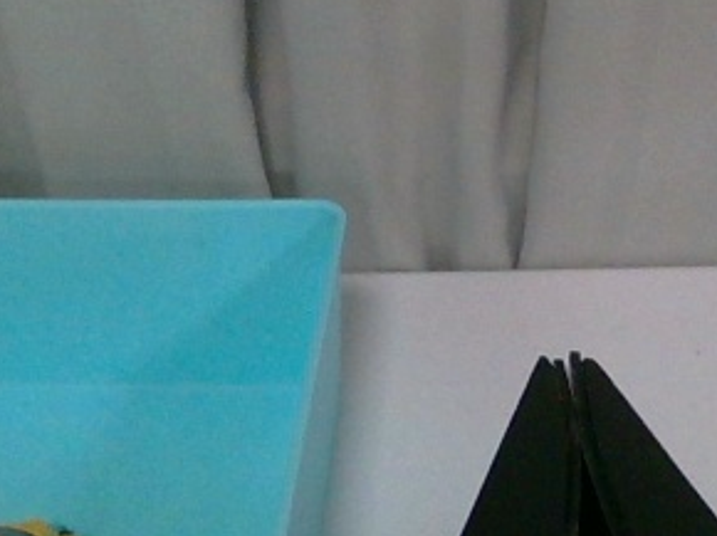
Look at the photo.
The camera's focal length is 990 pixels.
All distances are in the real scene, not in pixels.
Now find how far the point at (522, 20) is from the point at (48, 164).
23.3 cm

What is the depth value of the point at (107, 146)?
47.0 cm

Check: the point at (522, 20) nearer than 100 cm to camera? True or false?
true

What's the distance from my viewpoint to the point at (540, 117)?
44.8 cm

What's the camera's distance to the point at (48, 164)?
48.0 cm

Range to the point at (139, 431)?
45.1 cm

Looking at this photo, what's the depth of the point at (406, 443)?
43.5 cm

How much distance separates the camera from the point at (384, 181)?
48.0 cm

